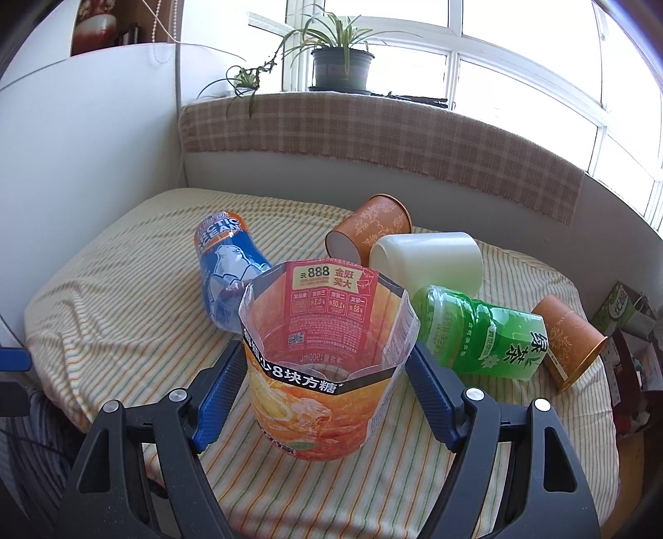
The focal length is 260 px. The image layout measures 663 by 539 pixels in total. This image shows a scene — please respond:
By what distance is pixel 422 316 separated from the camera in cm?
16.2

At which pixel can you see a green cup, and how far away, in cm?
(480, 331), 14.7 cm

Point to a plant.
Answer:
[338, 35]

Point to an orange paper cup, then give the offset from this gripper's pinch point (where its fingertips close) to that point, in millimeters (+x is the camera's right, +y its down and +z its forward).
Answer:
[368, 231], offset (41, -80, 123)

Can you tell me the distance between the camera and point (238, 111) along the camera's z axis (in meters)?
0.45

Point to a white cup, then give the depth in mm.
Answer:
[431, 261], 200 mm

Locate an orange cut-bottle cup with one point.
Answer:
(327,368)

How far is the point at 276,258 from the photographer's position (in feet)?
0.97

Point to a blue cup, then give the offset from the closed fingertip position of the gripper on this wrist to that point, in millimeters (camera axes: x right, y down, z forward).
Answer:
(228, 265), offset (-75, -44, 51)

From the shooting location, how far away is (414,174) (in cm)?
42.5

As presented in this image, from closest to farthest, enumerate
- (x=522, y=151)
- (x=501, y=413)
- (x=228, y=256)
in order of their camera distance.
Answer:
(x=501, y=413)
(x=228, y=256)
(x=522, y=151)

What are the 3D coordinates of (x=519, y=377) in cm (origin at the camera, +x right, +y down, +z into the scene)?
(15.5, 8.2, 15.0)

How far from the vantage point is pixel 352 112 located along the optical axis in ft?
1.30

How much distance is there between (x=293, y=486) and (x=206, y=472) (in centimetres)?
5.8

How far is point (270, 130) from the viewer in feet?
1.51

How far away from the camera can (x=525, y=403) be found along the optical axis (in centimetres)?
15.0

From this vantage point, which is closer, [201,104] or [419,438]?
[419,438]

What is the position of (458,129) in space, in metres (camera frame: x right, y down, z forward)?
(0.230, -0.254, 0.350)

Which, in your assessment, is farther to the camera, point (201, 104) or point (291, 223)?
point (201, 104)

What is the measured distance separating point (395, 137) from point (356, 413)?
445 mm

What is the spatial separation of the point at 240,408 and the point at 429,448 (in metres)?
0.14

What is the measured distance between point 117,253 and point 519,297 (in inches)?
22.12

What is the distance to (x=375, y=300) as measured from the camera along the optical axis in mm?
123
